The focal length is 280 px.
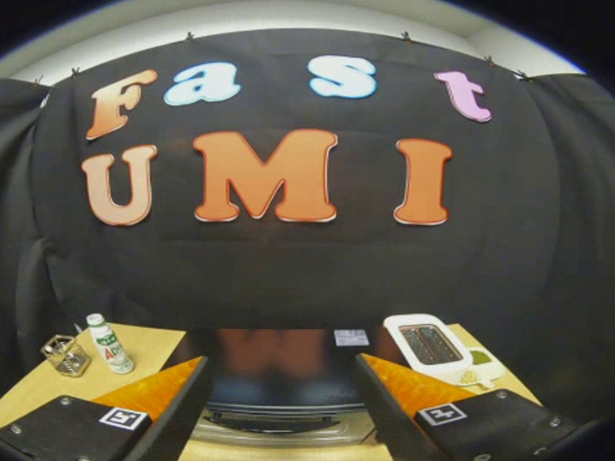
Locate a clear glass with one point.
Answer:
(65, 355)

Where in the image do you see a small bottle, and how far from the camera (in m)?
[109, 344], 0.450 m

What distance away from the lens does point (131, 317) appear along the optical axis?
34.88 inches

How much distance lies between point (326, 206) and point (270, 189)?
0.547 ft

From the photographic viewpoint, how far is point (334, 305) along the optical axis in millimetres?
848

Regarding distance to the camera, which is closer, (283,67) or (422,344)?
(422,344)

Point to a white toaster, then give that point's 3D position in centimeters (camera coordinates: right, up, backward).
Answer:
[429,344], at (23.5, -23.6, -44.9)

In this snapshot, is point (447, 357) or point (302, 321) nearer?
point (447, 357)

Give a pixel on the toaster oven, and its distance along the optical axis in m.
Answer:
[284, 392], 0.290 m

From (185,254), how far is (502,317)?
1181 mm

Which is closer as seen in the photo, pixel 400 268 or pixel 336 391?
pixel 336 391

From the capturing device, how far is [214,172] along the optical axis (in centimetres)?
78.6

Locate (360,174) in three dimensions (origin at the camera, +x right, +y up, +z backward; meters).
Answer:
(0.153, 0.186, -0.779)

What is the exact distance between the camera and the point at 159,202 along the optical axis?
804mm

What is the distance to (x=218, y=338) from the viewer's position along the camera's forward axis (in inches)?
16.50

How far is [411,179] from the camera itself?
777 millimetres

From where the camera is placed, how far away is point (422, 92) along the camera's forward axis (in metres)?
0.728

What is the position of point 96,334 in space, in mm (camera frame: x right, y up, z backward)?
(-453, -243, -434)

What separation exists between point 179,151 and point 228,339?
2.185ft

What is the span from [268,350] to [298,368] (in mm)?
65

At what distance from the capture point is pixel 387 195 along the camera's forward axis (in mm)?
788
